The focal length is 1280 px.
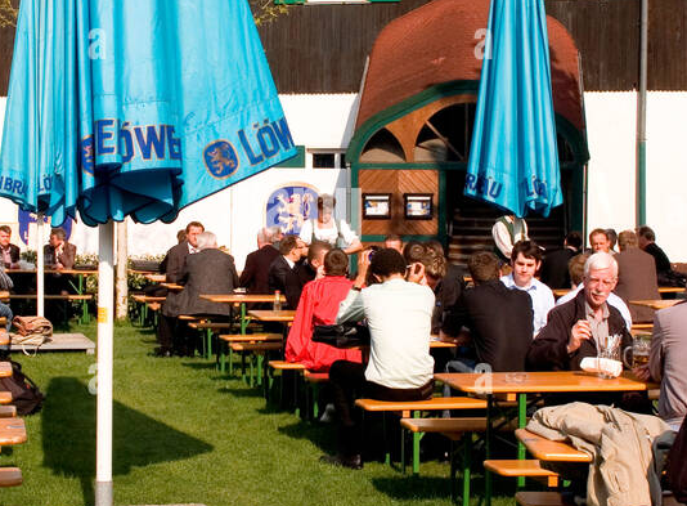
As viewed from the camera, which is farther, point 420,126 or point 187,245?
point 420,126

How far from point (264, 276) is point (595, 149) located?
8326mm

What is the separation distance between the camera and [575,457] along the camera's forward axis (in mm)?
5559

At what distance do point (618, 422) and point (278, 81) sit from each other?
16634mm

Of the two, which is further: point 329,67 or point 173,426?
point 329,67

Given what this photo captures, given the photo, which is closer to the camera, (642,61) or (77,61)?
(77,61)

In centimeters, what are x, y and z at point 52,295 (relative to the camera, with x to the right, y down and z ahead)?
(-396, 58, 1728)

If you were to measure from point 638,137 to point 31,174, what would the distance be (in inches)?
519

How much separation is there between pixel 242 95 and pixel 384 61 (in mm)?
14531

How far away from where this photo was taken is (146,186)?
5751 mm

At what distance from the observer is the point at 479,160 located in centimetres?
1142

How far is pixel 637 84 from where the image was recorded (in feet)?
67.9

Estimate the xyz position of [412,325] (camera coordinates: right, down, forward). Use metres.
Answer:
(0.45, 0.47, 8.39)

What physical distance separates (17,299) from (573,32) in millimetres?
9712

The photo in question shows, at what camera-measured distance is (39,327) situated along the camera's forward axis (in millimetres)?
14431

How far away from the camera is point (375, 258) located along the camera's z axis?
8.84 metres

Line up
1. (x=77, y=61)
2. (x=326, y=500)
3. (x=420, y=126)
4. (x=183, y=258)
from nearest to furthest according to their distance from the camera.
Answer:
1. (x=77, y=61)
2. (x=326, y=500)
3. (x=183, y=258)
4. (x=420, y=126)

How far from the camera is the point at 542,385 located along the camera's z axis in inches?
270

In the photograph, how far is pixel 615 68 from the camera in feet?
68.1

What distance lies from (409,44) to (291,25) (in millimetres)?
2681

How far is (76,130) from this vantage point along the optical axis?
5.61m

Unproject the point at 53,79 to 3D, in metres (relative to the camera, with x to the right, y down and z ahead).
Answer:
(-1.31, -0.78, 5.76)

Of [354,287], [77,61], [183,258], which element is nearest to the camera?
[77,61]
